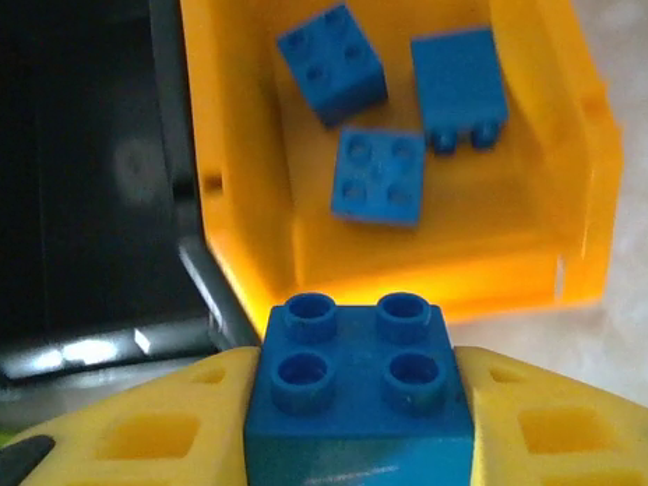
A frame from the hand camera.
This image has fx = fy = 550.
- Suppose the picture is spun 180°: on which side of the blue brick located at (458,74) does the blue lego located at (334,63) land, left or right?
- Right
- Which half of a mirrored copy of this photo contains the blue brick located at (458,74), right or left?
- Left
